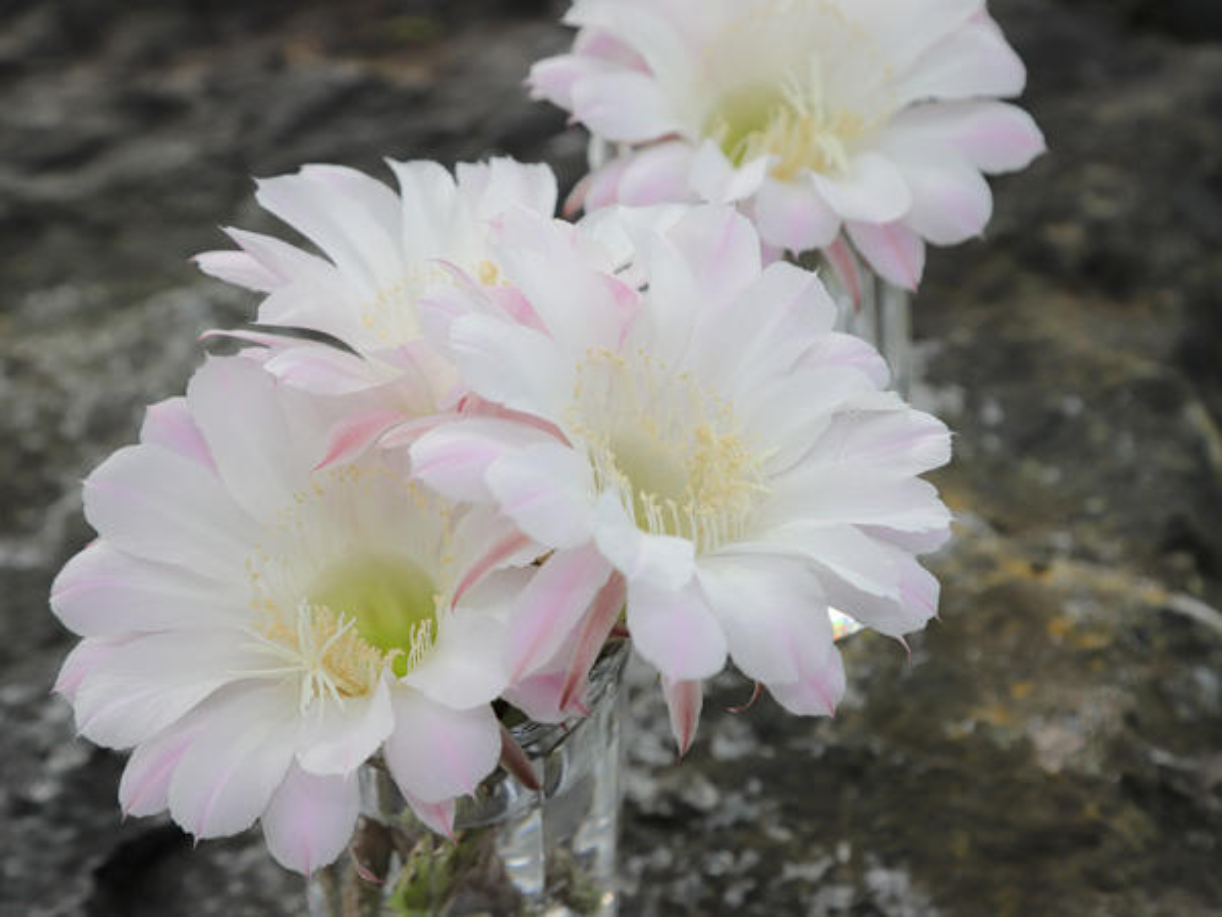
Question: Estimate how far from the lens the white petal near (139,596) is. Use centimeters. Roughly is fine. Format: JSON
Answer: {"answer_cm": 46}

Question: How far back from the lens is the pink-tipped petal near (467,455) in centimeters? Roughly is fine. Format: JSON
Answer: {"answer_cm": 43}

Question: Does the green flower center near (383,606) appear closer to the camera than the point at (713,750) in this picture? Format: JSON
Answer: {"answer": true}

